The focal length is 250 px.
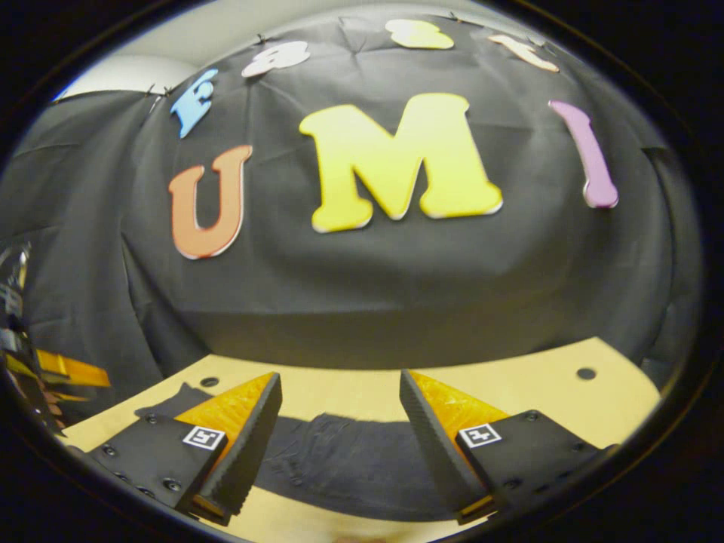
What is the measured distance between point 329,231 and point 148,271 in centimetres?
65.9

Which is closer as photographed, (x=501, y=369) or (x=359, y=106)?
(x=359, y=106)

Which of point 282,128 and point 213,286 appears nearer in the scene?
point 282,128

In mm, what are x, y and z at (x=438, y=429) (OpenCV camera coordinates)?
(31, 65, 72)

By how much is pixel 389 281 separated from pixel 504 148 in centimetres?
40.5

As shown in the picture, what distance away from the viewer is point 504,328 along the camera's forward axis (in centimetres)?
48.0

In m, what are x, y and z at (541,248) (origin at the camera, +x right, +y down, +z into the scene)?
(0.376, -0.065, 0.418)

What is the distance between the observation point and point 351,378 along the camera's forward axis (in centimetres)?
56.5

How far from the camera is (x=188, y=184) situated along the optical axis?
1.708 ft

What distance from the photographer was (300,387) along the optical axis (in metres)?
0.545

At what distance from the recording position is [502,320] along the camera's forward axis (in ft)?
1.566

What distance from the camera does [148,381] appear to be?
2.136ft

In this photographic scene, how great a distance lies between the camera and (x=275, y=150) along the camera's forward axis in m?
0.475

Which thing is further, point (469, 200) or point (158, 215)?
point (158, 215)

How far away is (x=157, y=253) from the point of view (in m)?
0.589

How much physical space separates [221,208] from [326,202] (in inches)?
10.61

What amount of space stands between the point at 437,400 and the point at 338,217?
1.403 feet

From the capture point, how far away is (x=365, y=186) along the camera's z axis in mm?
453

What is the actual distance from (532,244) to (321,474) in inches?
23.73

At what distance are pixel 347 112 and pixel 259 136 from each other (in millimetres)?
216

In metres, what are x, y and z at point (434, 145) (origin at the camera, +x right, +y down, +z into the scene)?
(0.143, -0.274, 0.406)
